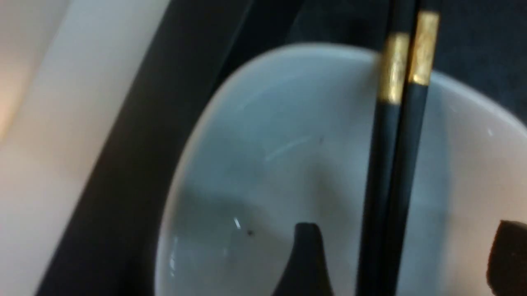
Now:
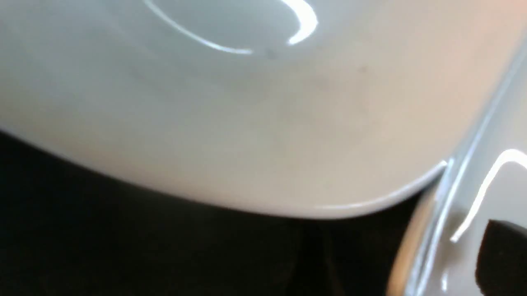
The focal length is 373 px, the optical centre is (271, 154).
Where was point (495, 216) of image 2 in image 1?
out of view
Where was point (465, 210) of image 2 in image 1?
out of view
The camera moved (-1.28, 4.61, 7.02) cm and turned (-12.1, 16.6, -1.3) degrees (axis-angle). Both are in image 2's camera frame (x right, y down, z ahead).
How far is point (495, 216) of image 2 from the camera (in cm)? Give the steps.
Same point in image 1: out of view, so can't triangulate
Depth by eye: about 13.7 cm
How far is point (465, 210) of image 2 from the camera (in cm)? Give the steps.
Same point in image 1: out of view, so can't triangulate
Depth by eye: about 13.3 cm
